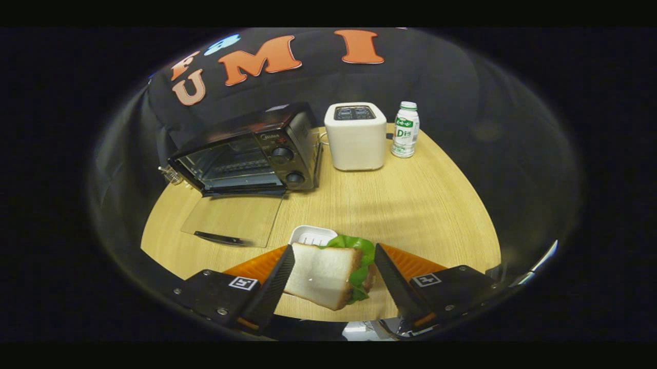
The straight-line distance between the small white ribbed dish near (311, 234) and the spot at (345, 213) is 79 millimetres.
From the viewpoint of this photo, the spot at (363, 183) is 352 millimetres away.
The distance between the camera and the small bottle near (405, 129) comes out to 333 millimetres.
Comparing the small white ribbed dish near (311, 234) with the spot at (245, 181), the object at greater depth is the spot at (245, 181).
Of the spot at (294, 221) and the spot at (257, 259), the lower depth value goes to the spot at (257, 259).
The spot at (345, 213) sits 311 millimetres from the camera.
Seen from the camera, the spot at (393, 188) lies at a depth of 328 millimetres.
